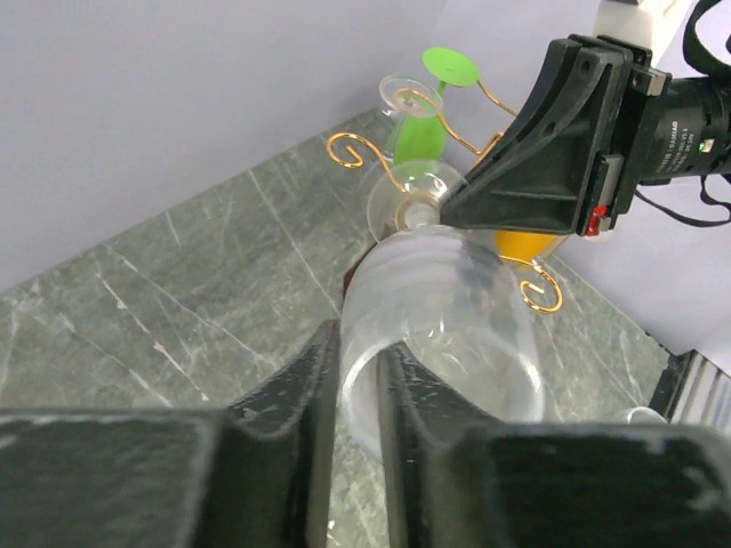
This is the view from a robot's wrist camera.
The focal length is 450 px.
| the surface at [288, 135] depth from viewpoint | 73.4 centimetres |
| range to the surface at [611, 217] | 25.6 centimetres |
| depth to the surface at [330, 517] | 48.7 centimetres |
